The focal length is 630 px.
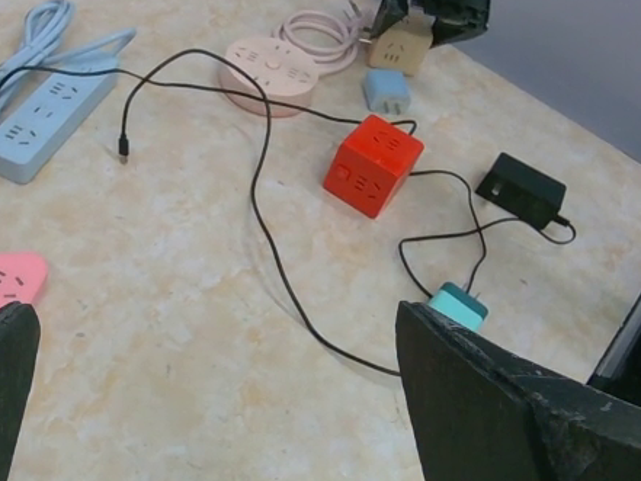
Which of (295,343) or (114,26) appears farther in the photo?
(114,26)

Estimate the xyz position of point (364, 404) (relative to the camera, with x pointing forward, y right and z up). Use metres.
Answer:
(0.473, 0.030, -0.120)

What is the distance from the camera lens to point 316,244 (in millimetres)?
557

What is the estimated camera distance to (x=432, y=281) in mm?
572

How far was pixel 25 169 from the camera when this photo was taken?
486 millimetres

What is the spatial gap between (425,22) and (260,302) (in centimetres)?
40.3

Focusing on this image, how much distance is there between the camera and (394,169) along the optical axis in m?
0.559

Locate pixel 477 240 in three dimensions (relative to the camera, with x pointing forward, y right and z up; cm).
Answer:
(62.2, 14.3, 0.0)

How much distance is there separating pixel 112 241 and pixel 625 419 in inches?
17.89

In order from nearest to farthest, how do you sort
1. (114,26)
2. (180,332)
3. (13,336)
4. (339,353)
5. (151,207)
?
(13,336)
(180,332)
(339,353)
(151,207)
(114,26)

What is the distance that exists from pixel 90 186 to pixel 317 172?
217 mm

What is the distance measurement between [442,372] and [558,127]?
2.377 feet

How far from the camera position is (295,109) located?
62.1 centimetres

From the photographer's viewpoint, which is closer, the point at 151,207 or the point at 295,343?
the point at 295,343

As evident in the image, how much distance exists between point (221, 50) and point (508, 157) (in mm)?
325

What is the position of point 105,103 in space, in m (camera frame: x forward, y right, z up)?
(0.589, -0.211, 0.134)

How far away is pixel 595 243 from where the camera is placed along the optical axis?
0.667 meters

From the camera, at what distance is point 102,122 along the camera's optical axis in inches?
22.57

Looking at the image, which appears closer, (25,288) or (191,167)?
(25,288)

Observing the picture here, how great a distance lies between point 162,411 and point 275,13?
0.538 meters

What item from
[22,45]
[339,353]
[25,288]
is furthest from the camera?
[22,45]

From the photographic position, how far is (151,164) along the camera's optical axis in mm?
558

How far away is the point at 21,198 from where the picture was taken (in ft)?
1.607
